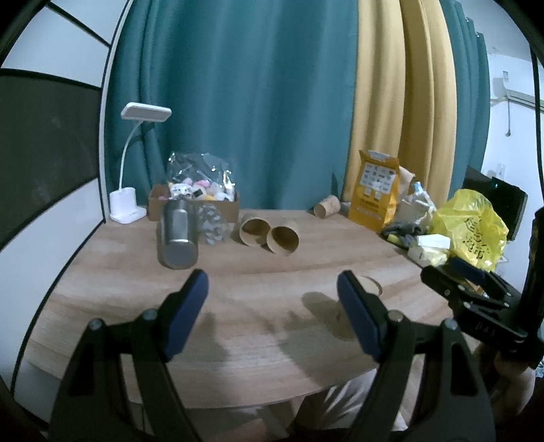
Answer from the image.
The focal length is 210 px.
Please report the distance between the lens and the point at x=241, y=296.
Somewhere near 33.1 cm.
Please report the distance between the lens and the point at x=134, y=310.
Somewhere near 24.7 cm.
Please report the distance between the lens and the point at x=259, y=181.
Somewhere near 71.0 cm.
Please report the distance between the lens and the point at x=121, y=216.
Somewhere near 48.1 cm.
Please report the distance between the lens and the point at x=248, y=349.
Somewhere near 23.6 cm.
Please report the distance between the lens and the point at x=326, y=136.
Somewhere near 67.9 cm.
